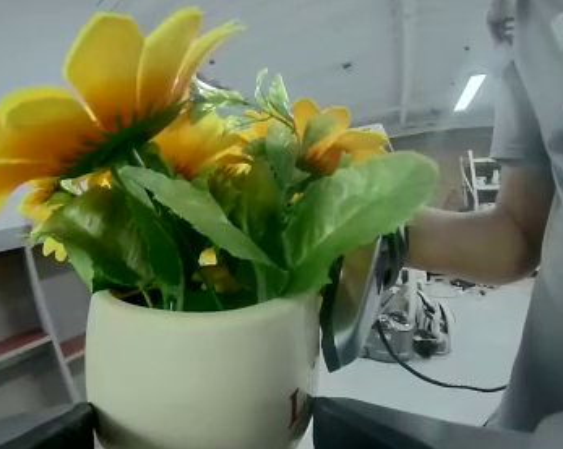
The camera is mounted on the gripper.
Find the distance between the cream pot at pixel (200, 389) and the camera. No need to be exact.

2 inches

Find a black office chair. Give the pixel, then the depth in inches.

No black office chair visible

